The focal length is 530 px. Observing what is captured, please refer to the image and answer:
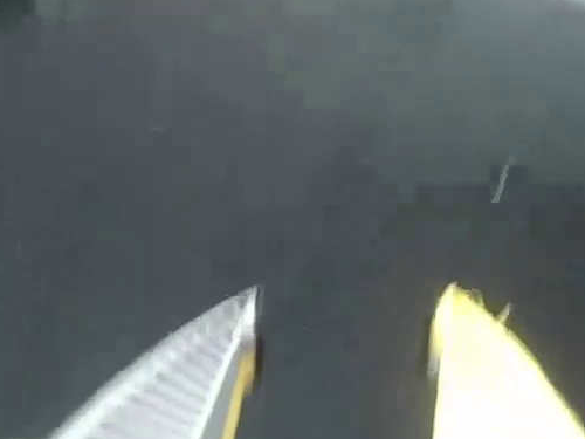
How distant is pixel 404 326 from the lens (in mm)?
201

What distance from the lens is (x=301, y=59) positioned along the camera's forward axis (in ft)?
0.962

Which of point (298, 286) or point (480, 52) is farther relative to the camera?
point (480, 52)

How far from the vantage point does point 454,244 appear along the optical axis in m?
0.221

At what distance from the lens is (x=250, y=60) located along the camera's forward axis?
292 millimetres

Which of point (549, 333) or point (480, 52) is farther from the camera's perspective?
point (480, 52)

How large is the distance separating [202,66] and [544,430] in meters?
0.250

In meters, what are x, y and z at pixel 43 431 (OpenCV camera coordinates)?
(-0.081, 0.069, 0.178)

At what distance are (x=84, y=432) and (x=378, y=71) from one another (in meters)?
0.245

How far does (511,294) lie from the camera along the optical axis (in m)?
0.209

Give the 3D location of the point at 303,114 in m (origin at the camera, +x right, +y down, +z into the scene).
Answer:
(0.006, -0.053, 0.264)

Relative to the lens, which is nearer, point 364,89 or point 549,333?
point 549,333

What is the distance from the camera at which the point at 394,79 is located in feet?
0.927

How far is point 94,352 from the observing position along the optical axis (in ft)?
0.632

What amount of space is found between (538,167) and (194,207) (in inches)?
6.20

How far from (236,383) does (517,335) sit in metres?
0.133

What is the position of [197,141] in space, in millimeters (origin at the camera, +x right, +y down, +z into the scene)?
(-45, -37, 251)

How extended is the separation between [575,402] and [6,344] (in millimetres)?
201

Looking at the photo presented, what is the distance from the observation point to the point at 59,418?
0.591 feet

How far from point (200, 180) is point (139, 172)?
2.8 centimetres

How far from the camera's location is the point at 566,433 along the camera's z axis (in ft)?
0.269
